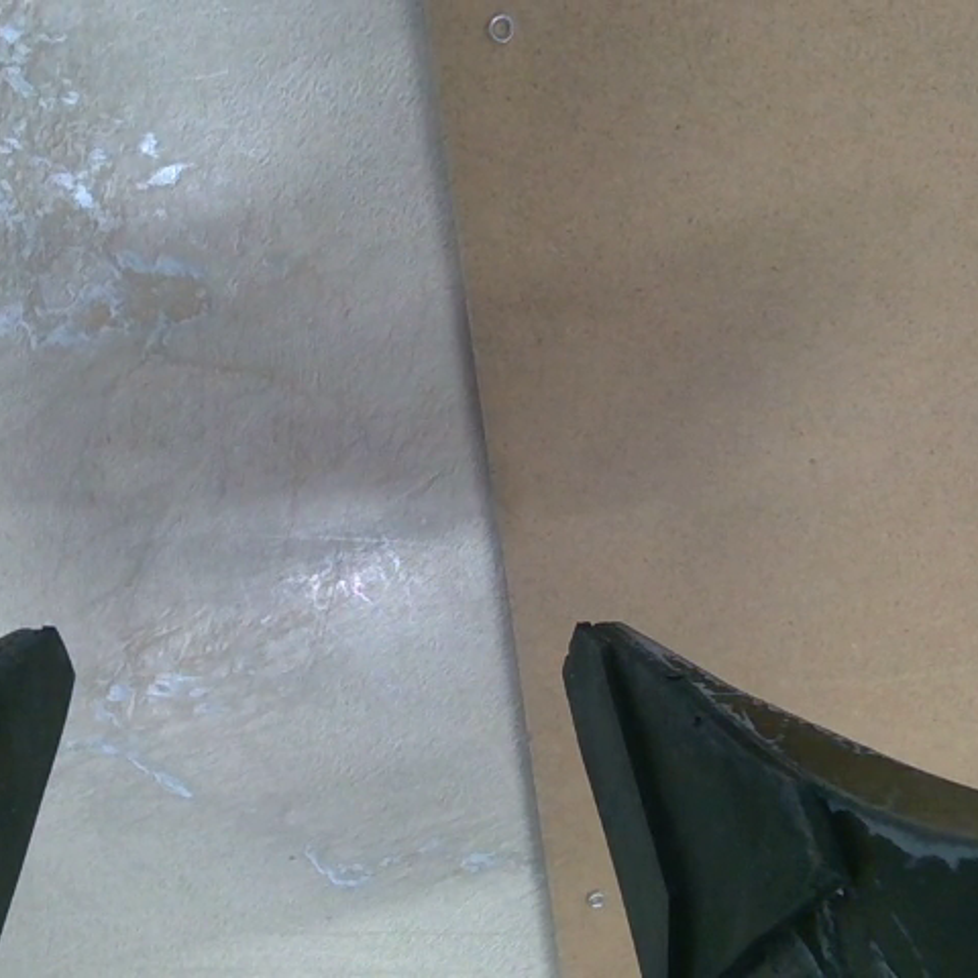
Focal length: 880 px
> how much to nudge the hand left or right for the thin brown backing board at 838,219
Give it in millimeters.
right: 96 mm
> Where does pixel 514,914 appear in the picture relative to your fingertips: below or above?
below
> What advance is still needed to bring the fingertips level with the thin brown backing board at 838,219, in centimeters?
7 cm
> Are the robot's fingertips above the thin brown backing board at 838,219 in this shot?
no
